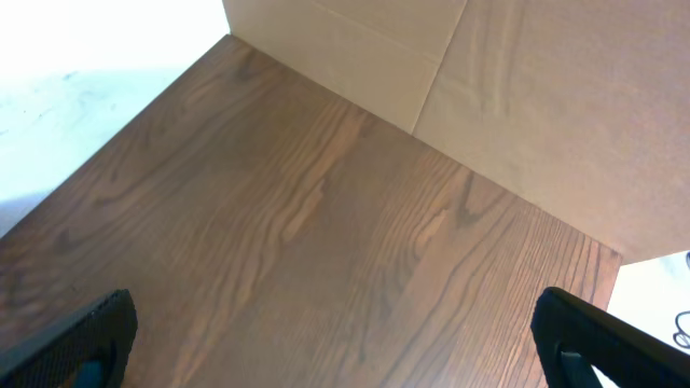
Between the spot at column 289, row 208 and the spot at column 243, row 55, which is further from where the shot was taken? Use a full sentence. Between the spot at column 243, row 55 and the spot at column 289, row 208, the one lying at greater depth is the spot at column 243, row 55.
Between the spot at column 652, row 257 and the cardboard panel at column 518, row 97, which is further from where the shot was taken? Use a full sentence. Between the cardboard panel at column 518, row 97 and the spot at column 652, row 257, the one lying at greater depth is the spot at column 652, row 257.
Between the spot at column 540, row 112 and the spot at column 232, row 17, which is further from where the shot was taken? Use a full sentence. Between the spot at column 232, row 17 and the spot at column 540, row 112, the one lying at greater depth is the spot at column 232, row 17.
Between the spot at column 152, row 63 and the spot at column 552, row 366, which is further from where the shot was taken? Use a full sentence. Between the spot at column 552, row 366 and the spot at column 152, row 63, the one lying at greater depth is the spot at column 152, row 63.
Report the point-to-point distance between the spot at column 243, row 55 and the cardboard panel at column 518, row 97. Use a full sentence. In the real scene, the spot at column 243, row 55 and the cardboard panel at column 518, row 97 are separated by 0.497 metres, point to point.
